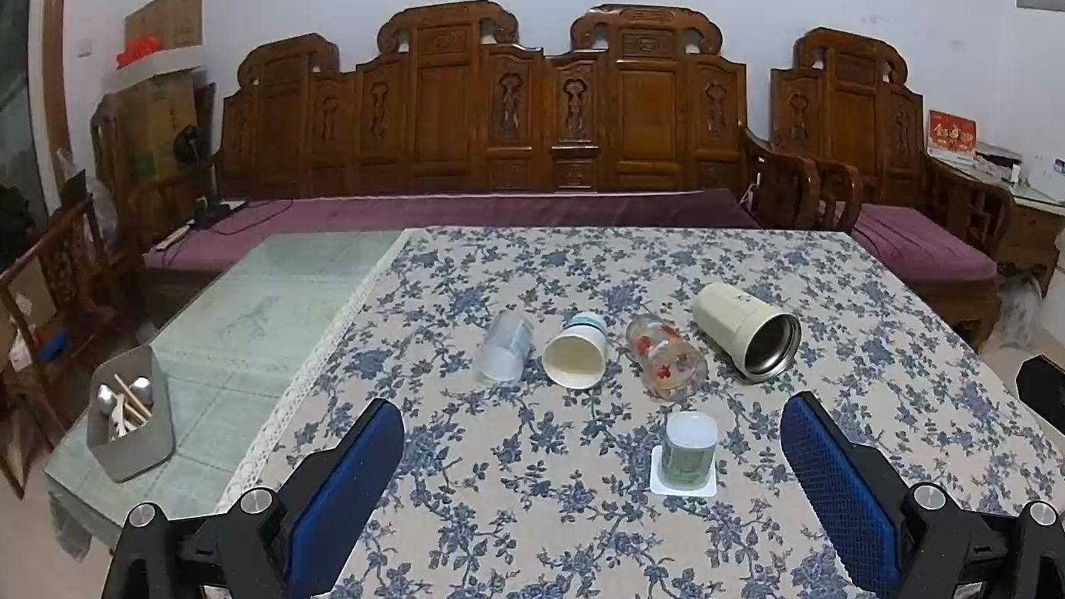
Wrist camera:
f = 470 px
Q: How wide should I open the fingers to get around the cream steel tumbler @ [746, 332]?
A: 8.1 cm
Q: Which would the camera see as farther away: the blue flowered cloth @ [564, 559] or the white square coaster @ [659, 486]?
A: The white square coaster
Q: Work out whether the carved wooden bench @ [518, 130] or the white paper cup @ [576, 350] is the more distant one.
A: The carved wooden bench
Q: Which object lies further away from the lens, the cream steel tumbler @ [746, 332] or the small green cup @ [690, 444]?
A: The cream steel tumbler
